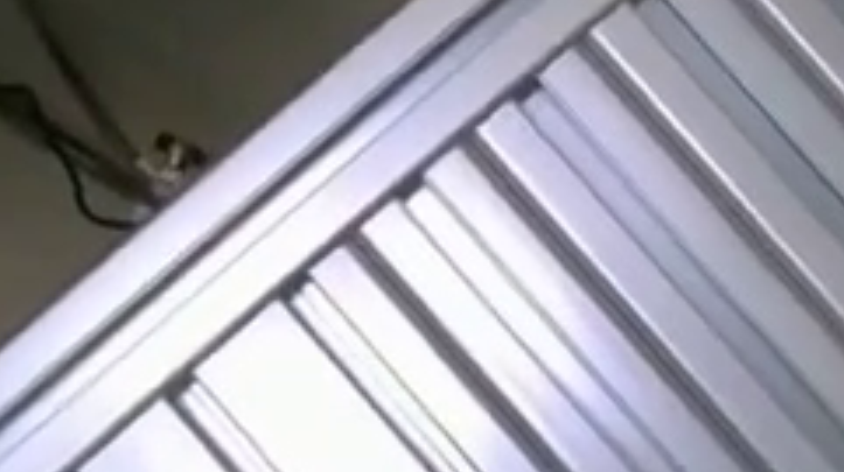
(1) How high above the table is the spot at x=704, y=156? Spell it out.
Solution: zero centimetres
